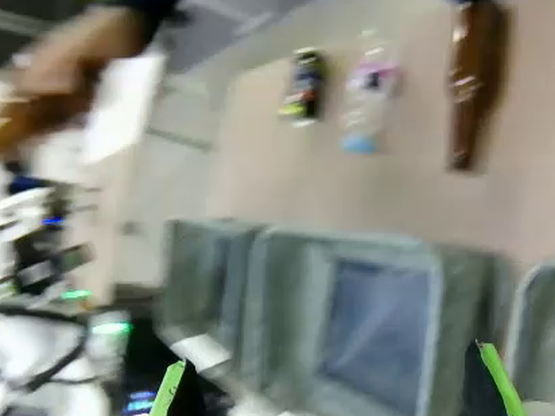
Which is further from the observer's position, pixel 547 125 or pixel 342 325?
pixel 342 325

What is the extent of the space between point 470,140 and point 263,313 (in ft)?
1.067

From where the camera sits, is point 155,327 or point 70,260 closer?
point 70,260

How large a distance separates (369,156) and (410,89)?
0.105m

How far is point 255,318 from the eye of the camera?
24.01 inches

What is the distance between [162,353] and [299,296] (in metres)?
1.663

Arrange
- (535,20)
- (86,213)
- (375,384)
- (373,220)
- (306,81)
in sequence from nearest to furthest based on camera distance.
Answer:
(535,20) < (375,384) < (373,220) < (306,81) < (86,213)

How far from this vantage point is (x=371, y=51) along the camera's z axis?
684 mm

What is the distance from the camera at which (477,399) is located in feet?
0.420

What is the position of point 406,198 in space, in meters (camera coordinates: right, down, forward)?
(0.152, -0.012, 0.570)

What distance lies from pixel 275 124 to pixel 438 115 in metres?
0.380

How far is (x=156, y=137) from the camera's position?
2.910m

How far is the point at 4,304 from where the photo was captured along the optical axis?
0.598m

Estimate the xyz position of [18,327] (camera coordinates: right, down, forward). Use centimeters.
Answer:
(-39.3, 17.1, 65.7)

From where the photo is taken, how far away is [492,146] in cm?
47.7

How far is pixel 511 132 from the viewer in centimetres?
45.9

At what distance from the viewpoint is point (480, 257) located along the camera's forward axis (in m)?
0.418

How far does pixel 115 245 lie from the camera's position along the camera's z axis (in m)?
1.810

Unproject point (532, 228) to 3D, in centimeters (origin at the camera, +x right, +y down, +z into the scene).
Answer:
(23.8, 1.6, 41.9)

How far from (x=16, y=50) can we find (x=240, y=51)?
8.475 ft

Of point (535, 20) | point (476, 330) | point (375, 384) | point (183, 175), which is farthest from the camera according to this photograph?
point (183, 175)

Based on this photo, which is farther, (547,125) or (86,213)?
(86,213)

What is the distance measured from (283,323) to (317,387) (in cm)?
9.6
